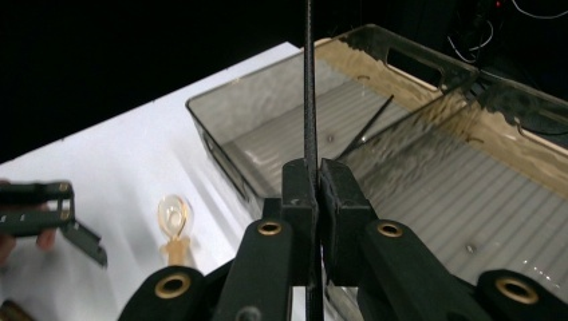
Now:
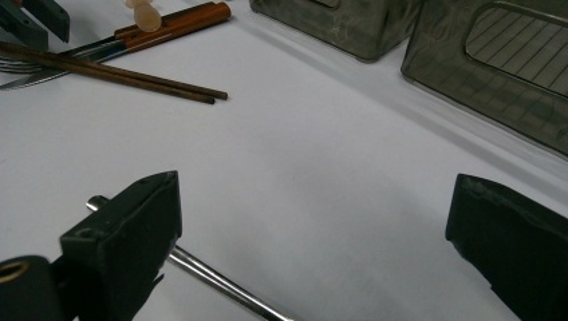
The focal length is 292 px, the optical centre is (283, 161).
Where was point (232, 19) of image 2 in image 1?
hidden
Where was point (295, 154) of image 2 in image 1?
out of view
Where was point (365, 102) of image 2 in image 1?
out of view
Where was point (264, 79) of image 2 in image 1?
out of view
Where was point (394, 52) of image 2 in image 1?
out of view
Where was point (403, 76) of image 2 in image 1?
out of view
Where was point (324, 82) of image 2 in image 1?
out of view
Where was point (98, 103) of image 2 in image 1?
out of view
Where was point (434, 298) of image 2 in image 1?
out of view
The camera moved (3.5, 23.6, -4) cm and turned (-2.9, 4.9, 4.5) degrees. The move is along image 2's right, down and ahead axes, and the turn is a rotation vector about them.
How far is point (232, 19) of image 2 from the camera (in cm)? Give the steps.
Match in image 1: hidden, so can't triangulate
Depth ~ 27.7 cm
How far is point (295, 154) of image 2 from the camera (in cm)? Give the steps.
Match in image 1: out of view, so can't triangulate
Depth ~ 17.1 cm
